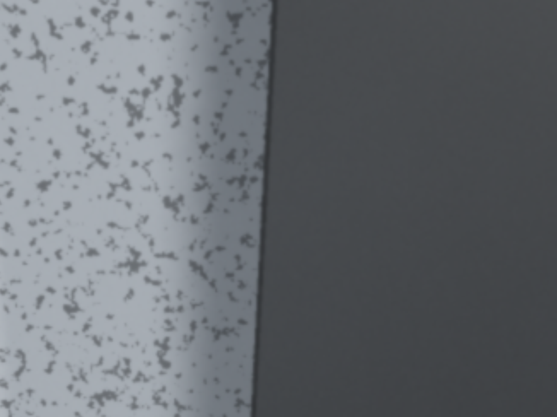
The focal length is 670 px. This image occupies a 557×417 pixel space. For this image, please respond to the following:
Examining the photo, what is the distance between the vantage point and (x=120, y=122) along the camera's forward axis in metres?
0.12

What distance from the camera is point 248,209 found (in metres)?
0.12

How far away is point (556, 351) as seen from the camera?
9.5cm

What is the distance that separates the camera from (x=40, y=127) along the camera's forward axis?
12.2 cm

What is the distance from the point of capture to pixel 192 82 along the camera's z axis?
0.12 metres

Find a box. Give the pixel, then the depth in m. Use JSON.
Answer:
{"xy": [549, 267], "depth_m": 0.093}
